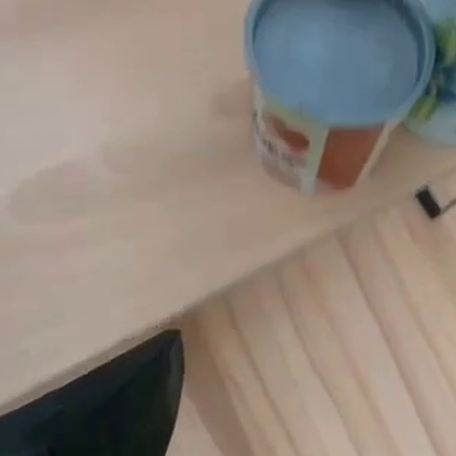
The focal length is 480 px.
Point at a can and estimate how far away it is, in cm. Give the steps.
Position in the image: (338, 51)
Edges: (255, 96), (418, 96)
Size in pixels = 418 - 255 = 163 px
True size ≈ 5.4 cm
Depth = focal length * true size / size in pixels = 480 * 5.4 / 163 = 15.9 cm
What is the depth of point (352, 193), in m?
0.21
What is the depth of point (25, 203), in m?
0.20
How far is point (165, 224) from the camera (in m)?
0.20
